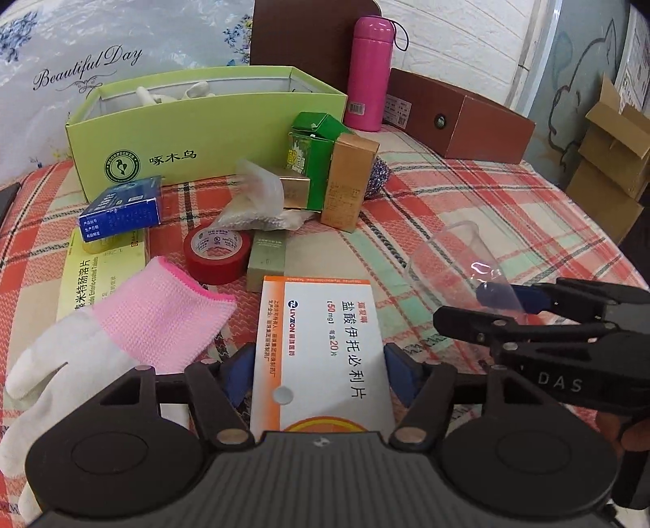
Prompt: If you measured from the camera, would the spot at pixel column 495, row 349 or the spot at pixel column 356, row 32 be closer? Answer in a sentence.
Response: Of the spot at pixel column 495, row 349 and the spot at pixel column 356, row 32, the camera is closer to the spot at pixel column 495, row 349.

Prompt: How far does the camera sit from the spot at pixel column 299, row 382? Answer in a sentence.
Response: The estimated depth of the spot at pixel column 299, row 382 from the camera is 5.0 in.

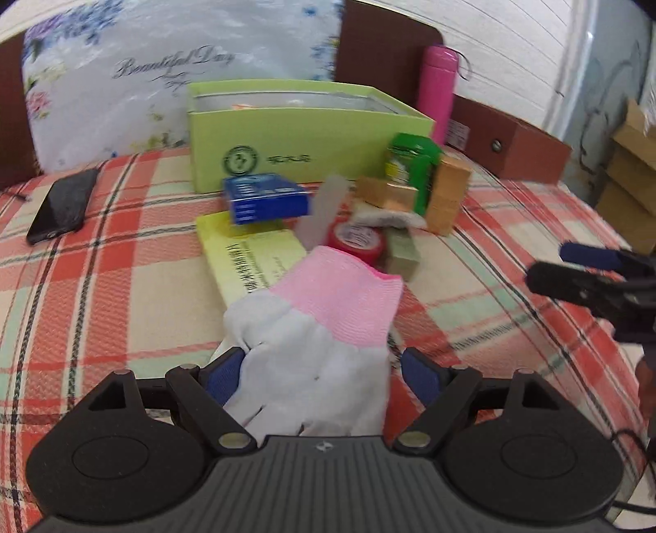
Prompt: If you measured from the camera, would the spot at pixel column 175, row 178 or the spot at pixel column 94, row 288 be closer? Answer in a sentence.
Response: Of the spot at pixel column 175, row 178 and the spot at pixel column 94, row 288, the camera is closer to the spot at pixel column 94, row 288.

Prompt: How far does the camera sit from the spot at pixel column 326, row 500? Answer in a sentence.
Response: The estimated depth of the spot at pixel column 326, row 500 from the camera is 1.7 in.

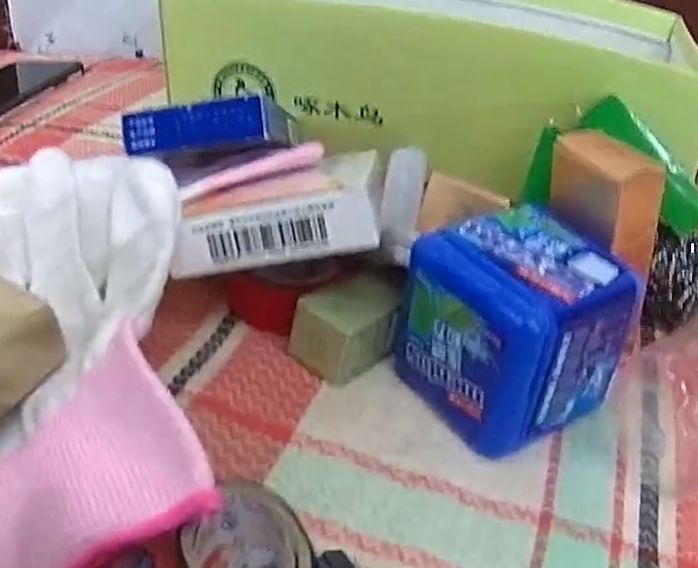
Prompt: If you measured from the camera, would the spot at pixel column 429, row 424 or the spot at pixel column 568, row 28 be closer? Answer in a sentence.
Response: Of the spot at pixel column 429, row 424 and the spot at pixel column 568, row 28, the camera is closer to the spot at pixel column 429, row 424.

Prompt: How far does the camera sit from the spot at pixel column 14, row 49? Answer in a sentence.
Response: The estimated depth of the spot at pixel column 14, row 49 from the camera is 23.8 in.

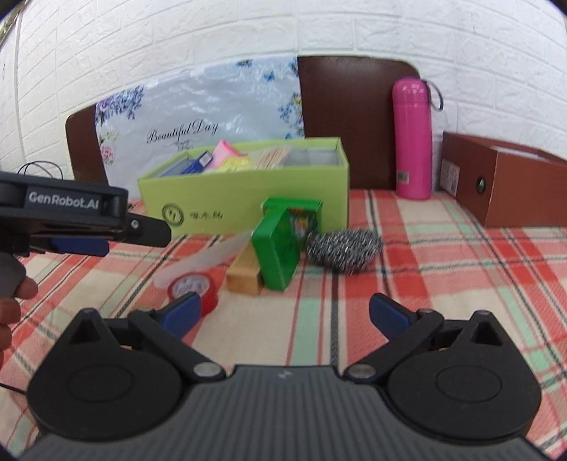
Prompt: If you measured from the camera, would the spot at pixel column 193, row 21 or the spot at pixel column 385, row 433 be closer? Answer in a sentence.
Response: Of the spot at pixel column 193, row 21 and the spot at pixel column 385, row 433, the camera is closer to the spot at pixel column 385, row 433.

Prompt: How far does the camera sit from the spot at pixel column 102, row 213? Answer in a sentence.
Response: The estimated depth of the spot at pixel column 102, row 213 from the camera is 3.9 in.

